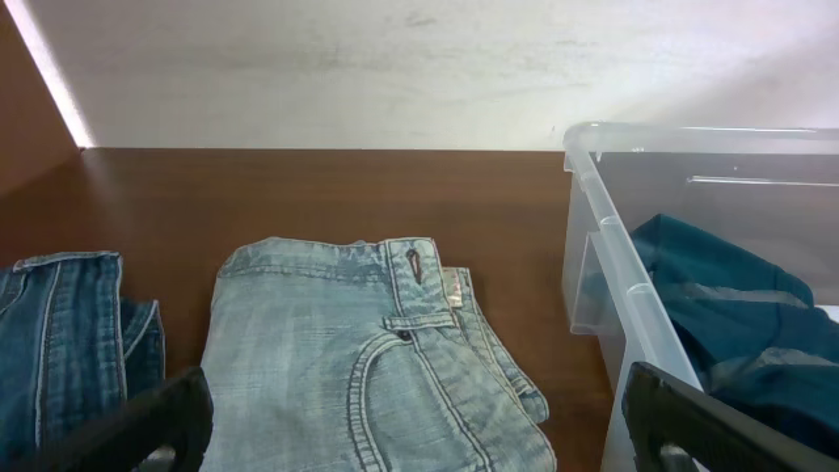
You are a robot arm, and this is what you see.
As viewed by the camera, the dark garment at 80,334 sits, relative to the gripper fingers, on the left.
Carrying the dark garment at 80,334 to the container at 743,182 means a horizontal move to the right in the frame.
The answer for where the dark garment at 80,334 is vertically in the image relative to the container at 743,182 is down.
